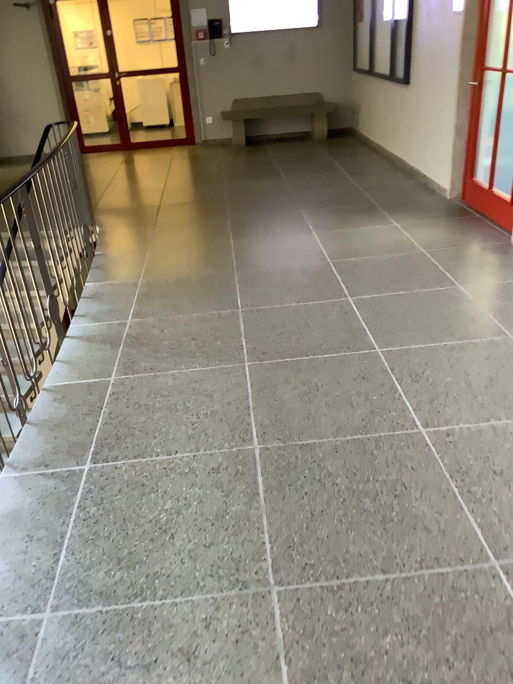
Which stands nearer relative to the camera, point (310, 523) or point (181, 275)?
point (310, 523)

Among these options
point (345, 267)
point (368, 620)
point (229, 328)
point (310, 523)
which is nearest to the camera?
point (368, 620)

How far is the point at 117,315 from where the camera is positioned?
3.60 meters

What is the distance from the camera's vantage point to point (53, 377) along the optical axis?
9.68 feet

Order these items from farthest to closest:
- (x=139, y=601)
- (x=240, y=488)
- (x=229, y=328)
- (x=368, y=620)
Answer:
1. (x=229, y=328)
2. (x=240, y=488)
3. (x=139, y=601)
4. (x=368, y=620)

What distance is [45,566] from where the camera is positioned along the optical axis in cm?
186

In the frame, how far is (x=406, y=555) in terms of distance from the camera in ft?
5.88

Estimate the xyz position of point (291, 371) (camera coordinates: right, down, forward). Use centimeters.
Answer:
(18, 18, 282)

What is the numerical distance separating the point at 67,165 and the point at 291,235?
181 centimetres

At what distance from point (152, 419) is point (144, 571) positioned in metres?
0.84

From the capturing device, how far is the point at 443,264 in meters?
3.91

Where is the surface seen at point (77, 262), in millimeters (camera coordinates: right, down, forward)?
(-1175, -480, 3750)

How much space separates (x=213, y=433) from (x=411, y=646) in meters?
1.17

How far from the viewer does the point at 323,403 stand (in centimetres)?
256

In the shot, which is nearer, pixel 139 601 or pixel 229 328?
pixel 139 601

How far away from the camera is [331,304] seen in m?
3.48

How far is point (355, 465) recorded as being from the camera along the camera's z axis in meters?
2.19

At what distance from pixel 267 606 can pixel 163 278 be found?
9.21ft

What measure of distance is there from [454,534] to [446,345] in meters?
1.29

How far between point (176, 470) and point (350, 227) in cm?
310

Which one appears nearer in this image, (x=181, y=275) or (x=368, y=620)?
(x=368, y=620)

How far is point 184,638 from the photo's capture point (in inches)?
63.1

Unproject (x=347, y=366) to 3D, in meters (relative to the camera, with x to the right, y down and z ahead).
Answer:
(0.46, 0.16, 2.84)
